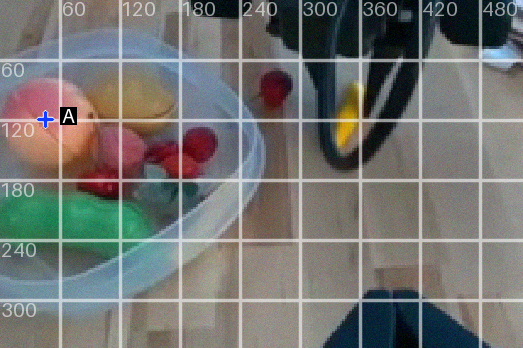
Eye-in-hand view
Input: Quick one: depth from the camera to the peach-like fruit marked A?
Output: approximately 31.5cm
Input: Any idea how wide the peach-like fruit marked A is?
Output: approximately 4.8cm
